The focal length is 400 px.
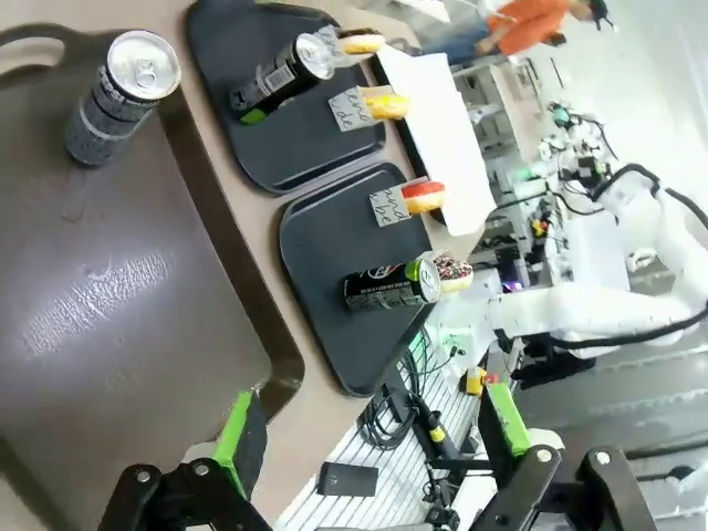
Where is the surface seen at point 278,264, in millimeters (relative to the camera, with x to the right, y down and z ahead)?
(-81, -7, 426)

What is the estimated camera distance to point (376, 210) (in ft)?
1.928

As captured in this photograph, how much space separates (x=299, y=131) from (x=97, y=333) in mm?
338

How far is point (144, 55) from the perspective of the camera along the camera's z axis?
198 mm

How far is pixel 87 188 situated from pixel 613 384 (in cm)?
365.5

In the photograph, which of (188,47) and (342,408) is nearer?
(188,47)

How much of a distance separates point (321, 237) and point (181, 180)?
0.623 feet

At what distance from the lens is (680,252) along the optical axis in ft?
2.441

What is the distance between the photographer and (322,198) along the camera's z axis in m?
0.498

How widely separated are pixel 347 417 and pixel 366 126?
0.429 m

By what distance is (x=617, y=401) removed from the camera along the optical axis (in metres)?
2.743

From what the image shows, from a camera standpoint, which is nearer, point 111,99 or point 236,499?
point 236,499

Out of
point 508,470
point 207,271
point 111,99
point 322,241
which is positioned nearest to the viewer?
point 508,470

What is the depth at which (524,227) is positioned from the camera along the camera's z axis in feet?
8.223

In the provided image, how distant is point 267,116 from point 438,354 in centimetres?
78.9

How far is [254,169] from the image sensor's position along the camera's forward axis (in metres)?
0.415

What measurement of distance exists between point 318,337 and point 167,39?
1.212ft

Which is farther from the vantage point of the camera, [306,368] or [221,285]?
[306,368]

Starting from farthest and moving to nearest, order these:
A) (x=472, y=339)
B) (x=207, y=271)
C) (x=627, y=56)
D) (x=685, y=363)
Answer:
1. (x=627, y=56)
2. (x=685, y=363)
3. (x=472, y=339)
4. (x=207, y=271)

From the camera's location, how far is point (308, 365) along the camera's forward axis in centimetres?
43.4

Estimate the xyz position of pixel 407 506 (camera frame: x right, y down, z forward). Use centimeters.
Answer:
(12.2, 53.3, 80.0)

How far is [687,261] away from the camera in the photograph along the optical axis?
0.716 meters

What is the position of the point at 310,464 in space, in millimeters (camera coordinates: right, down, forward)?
(-48, 212, 406)
